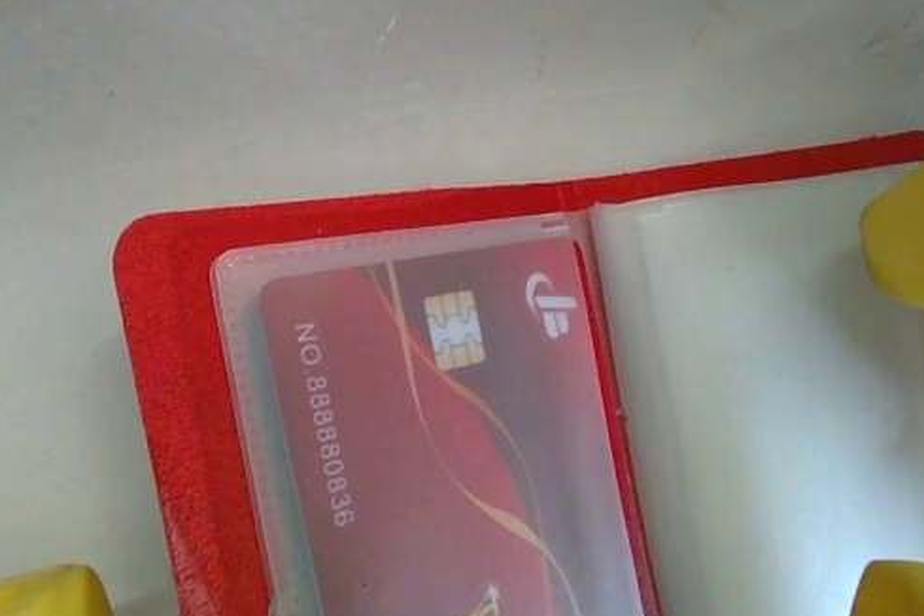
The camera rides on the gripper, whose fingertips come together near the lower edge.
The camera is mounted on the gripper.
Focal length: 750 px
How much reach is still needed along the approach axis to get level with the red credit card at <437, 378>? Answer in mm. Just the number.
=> 22
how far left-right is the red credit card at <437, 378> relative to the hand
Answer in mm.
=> left 6
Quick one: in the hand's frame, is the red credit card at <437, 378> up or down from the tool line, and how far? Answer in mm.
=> up 20
